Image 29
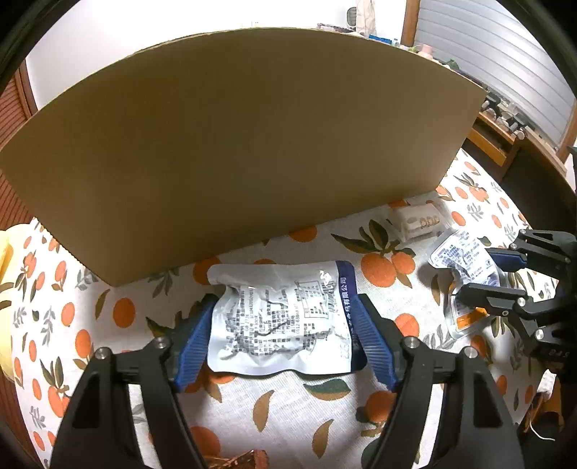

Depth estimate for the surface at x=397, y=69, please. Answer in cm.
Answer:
6.6 cm
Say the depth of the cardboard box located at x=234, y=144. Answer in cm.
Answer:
7.7 cm
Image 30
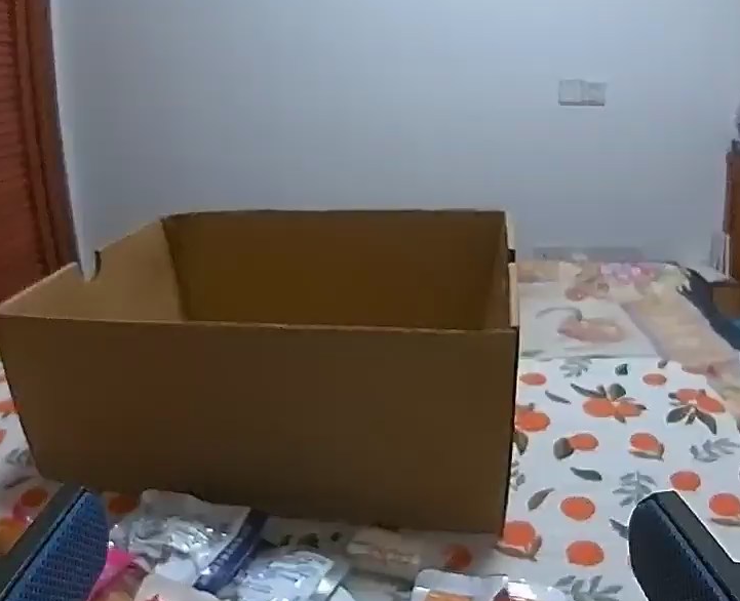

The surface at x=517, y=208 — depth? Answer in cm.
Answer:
218.6 cm
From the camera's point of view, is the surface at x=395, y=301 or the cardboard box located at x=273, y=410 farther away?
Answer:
The surface at x=395, y=301
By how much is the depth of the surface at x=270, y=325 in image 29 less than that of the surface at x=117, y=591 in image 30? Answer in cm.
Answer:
16.1 cm
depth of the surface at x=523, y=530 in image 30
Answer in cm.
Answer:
32.0 cm
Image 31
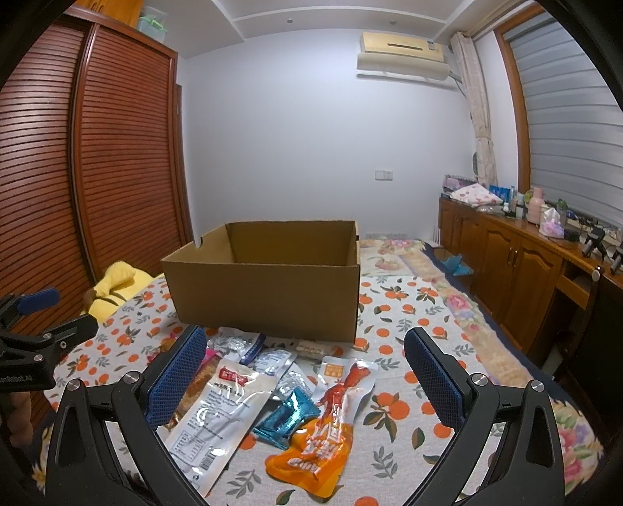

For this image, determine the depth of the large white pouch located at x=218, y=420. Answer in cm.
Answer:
18.2 cm
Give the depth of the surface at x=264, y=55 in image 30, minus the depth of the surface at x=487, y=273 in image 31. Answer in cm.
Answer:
77.1 cm
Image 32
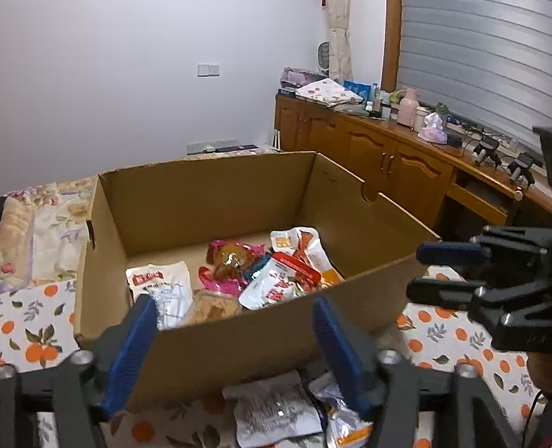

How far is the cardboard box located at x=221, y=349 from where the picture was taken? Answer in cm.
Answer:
16.9 cm
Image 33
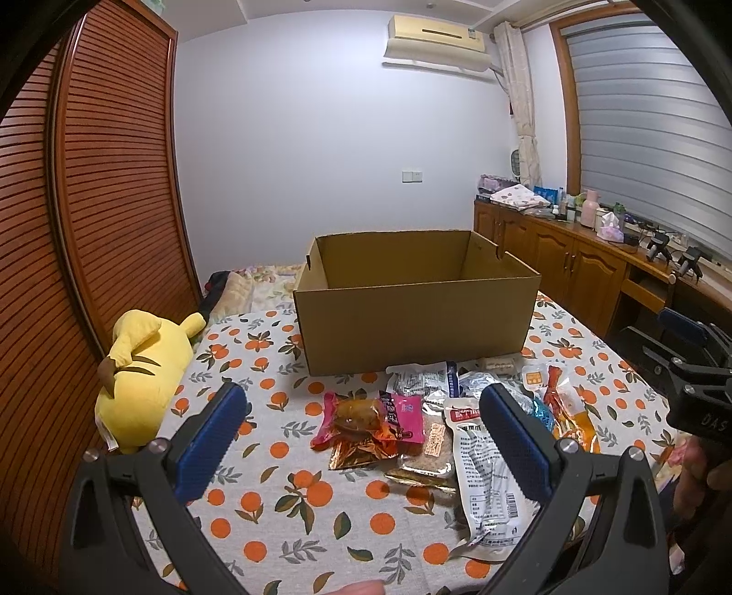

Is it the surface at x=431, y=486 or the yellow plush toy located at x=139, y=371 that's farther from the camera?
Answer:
The yellow plush toy located at x=139, y=371
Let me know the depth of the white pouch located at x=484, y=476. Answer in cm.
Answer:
19.0 cm
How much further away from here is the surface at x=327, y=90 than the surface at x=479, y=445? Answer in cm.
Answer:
140.6 cm
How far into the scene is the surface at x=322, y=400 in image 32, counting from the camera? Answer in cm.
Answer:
21.3 cm
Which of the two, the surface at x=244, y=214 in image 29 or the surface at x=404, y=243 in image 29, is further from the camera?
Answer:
The surface at x=404, y=243 in image 29
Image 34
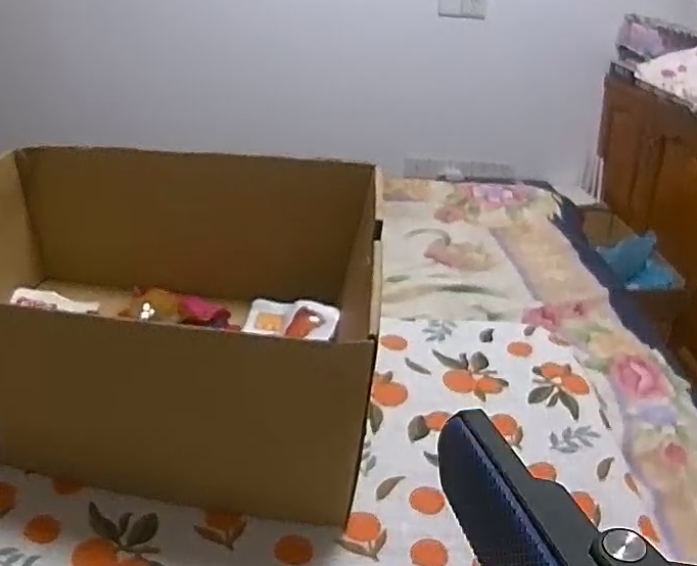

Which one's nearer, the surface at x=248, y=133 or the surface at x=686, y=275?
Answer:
The surface at x=686, y=275
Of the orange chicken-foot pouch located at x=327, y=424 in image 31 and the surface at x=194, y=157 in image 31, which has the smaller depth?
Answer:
The orange chicken-foot pouch located at x=327, y=424 in image 31
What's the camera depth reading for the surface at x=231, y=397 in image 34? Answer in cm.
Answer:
27.2 cm
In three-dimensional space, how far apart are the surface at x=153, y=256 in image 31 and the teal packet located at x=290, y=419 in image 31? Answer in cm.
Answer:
115.5 cm
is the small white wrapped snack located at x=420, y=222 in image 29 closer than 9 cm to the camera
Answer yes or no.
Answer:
No
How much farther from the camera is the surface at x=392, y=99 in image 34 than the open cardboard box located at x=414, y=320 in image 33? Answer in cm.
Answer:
181.0 cm
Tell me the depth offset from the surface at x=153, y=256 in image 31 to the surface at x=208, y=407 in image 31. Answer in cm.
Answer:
-84.7 cm
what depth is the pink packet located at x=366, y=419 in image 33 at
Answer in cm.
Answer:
24.6 cm
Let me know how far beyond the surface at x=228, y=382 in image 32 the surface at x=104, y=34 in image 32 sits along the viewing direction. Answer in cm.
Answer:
106.5 cm
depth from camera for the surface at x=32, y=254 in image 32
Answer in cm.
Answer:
62.3 cm
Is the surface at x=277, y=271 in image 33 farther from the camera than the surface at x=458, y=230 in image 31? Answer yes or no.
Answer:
No
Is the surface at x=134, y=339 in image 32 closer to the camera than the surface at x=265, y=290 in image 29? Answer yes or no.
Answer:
Yes
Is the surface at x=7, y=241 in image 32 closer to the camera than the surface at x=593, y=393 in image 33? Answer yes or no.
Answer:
No
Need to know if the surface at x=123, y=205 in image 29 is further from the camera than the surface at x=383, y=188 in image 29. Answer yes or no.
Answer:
No
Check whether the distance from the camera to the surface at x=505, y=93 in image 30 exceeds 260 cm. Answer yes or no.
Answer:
No
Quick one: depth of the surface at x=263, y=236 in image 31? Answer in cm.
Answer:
53.1 cm
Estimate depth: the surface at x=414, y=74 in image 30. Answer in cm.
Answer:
204.5 cm
